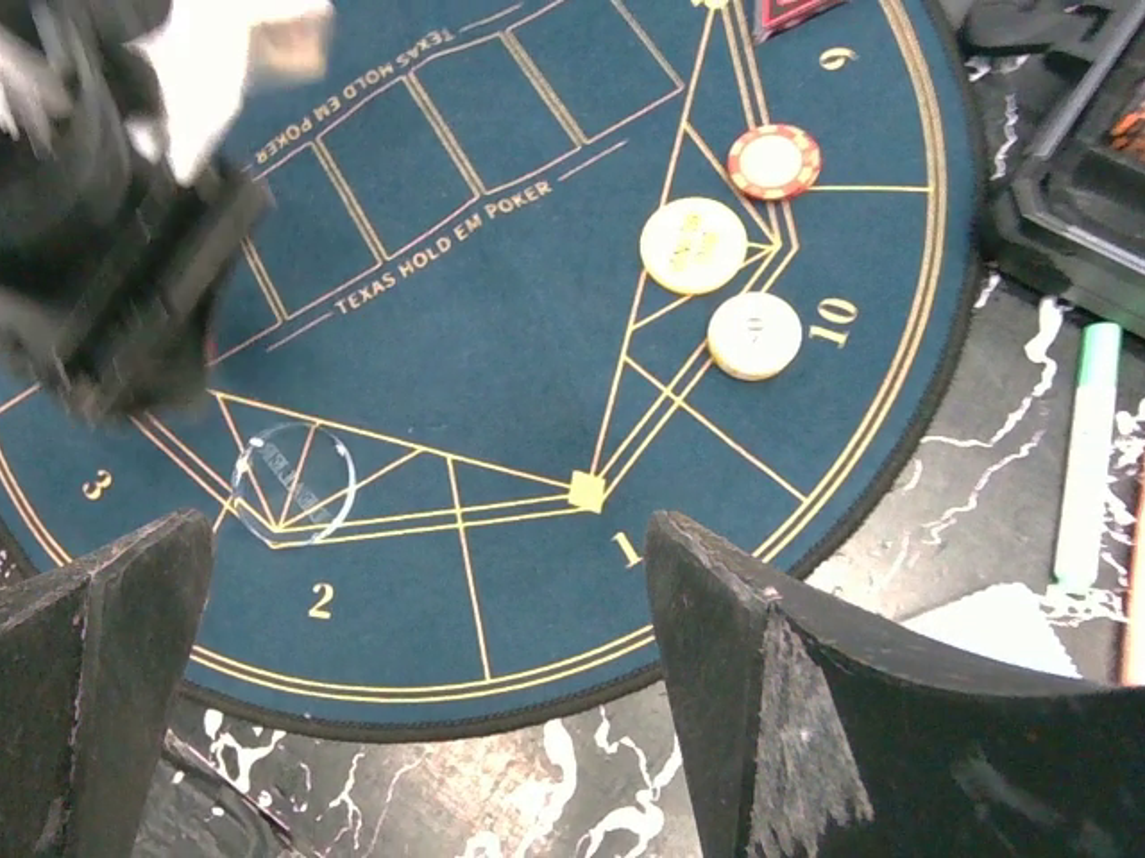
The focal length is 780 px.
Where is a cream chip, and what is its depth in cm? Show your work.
Location: (691, 243)
Edge pixels: (639, 246), (746, 246)
Apparent size = 746 - 639 = 107 px
Physical size ≈ 5.2 cm
Depth = focal length · physical size / apparent size = 780 · 5.2 / 107 = 37.9 cm
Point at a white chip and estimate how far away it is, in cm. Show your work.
Location: (754, 333)
Edge pixels: (721, 368), (787, 302)
Apparent size = √((787 - 721)² + (368 - 302)²) = 93 px
Physical size ≈ 4.4 cm
Depth = focal length · physical size / apparent size = 780 · 4.4 / 93 = 36.9 cm
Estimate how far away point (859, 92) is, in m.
0.393
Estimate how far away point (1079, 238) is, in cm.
31.8
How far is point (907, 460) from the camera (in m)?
0.352
